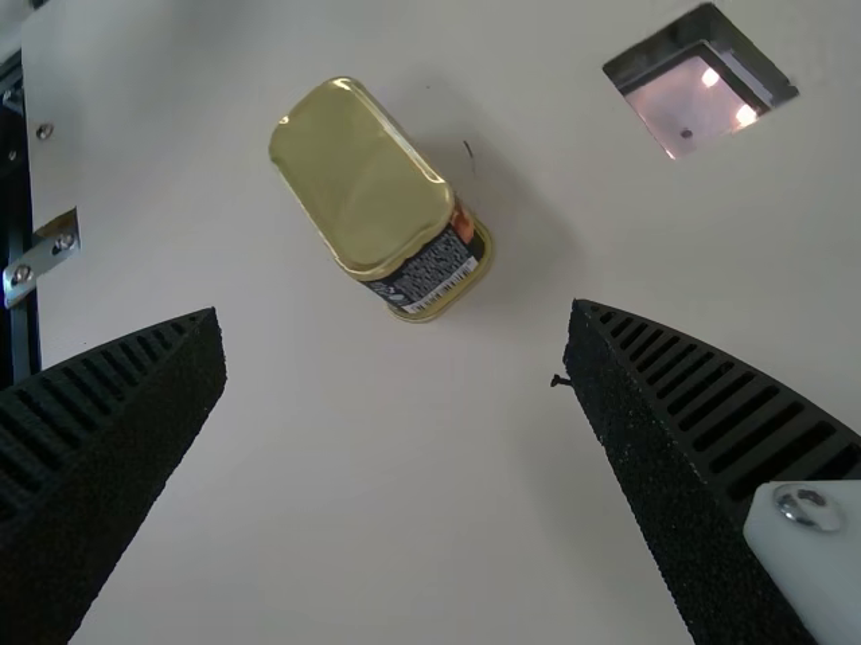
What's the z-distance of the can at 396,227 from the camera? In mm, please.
Estimated at 195 millimeters.

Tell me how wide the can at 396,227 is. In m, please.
Around 0.049 meters, I'd say.

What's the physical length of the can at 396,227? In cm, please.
10.7 centimeters or so.

